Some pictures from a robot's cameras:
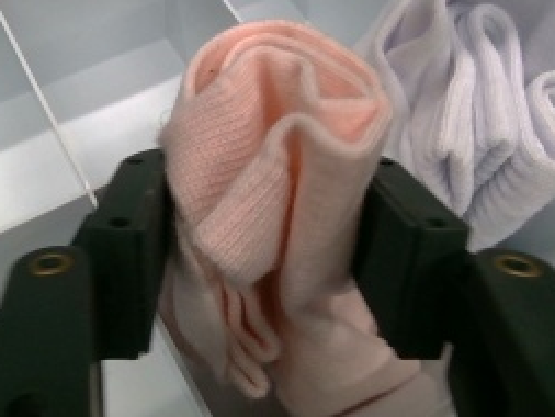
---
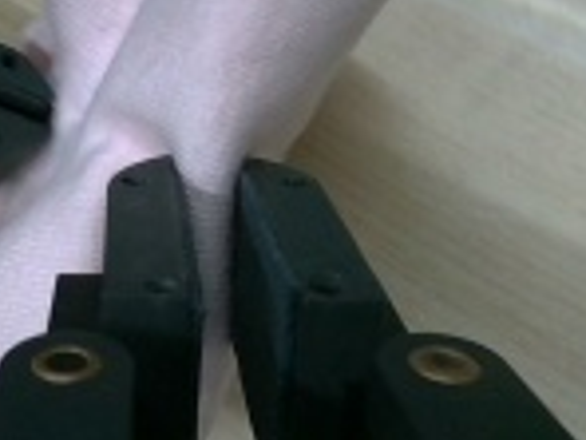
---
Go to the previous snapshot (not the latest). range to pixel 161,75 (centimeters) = 19.1
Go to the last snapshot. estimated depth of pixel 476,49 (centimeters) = 15.6
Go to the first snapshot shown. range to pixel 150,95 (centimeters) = 18.8
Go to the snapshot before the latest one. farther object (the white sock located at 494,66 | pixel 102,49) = pixel 102,49
